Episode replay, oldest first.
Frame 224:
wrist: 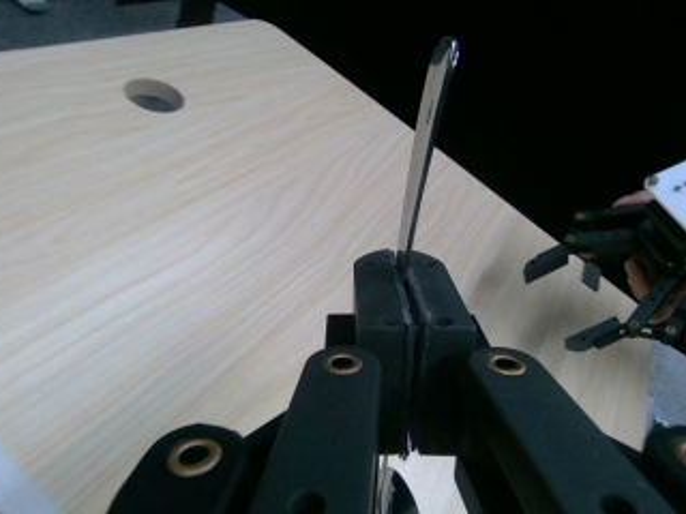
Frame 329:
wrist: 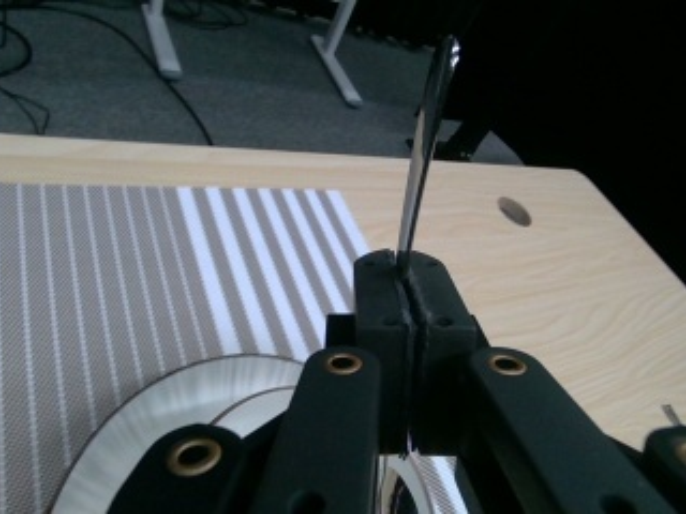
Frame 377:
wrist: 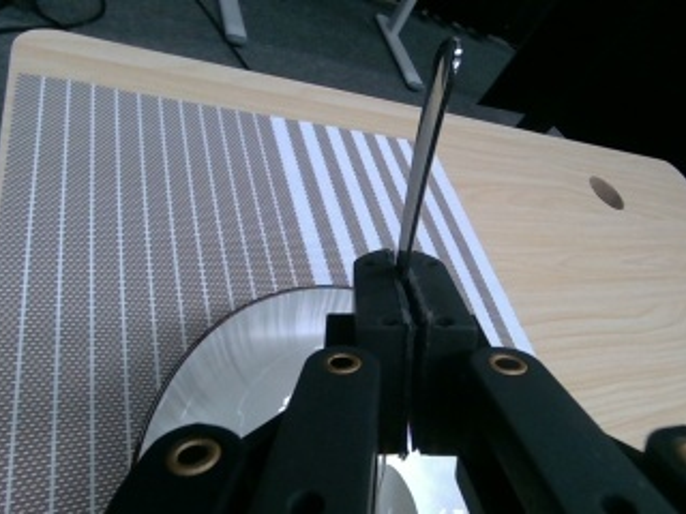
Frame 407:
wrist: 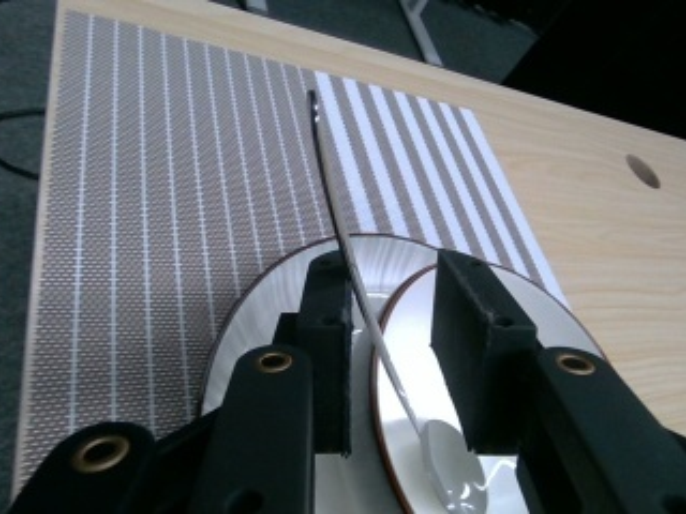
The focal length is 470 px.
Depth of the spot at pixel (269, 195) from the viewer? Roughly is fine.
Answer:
252 mm
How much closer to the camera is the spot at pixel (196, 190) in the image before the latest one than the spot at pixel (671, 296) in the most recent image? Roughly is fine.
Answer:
108 mm
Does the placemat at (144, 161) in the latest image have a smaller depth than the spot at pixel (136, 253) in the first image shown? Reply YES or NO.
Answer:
YES
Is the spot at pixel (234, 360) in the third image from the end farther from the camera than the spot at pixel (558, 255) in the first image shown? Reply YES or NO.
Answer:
NO
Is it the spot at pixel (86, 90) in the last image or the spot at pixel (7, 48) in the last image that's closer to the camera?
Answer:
the spot at pixel (86, 90) in the last image
